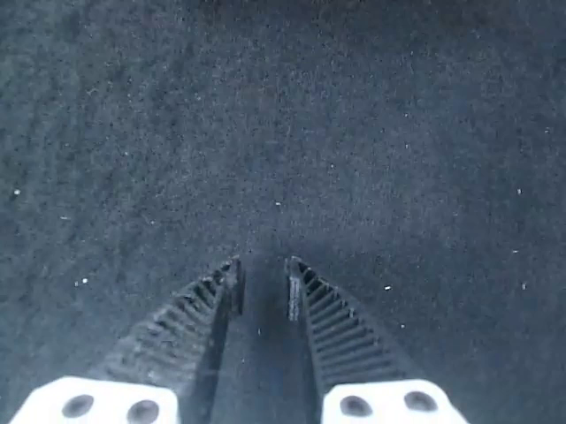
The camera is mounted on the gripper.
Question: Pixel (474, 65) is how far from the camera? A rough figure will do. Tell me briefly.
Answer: Pixel (474, 65) sits about 17 cm away.

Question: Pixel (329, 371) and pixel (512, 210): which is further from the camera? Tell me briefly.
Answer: Pixel (512, 210) lies farther out.

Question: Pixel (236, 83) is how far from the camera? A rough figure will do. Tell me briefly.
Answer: I'd say 16 cm.

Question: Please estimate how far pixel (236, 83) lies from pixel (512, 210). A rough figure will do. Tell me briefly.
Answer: Close to 12 cm.

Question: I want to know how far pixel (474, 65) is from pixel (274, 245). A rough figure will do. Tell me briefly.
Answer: 11 cm or so.

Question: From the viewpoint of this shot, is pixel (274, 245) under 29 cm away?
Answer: yes

